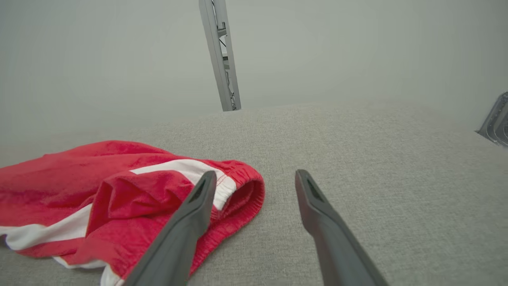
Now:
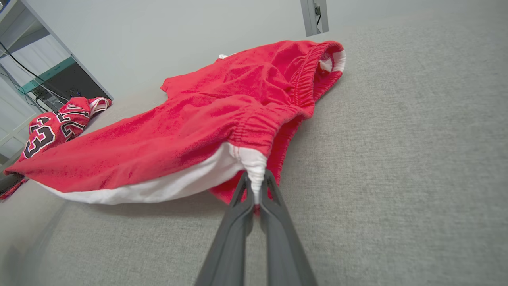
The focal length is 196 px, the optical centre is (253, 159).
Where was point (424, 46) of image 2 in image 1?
[289, 148]
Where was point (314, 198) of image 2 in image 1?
out of view
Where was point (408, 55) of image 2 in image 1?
[277, 156]
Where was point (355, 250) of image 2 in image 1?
out of view
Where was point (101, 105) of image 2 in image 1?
out of view
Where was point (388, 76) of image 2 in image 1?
hidden
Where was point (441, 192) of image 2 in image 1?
out of view
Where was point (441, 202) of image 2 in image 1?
out of view
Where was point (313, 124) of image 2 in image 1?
hidden
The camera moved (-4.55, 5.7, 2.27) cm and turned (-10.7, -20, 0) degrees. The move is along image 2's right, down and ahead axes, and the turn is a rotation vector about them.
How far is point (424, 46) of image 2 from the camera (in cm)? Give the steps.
Same point in image 1: (289, 148)
Lens distortion: too large to triangulate
Depth by eye ≈ 19.1 cm
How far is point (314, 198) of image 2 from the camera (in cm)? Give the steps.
Same point in image 1: out of view, so can't triangulate
Depth by eye ≈ 12.7 cm
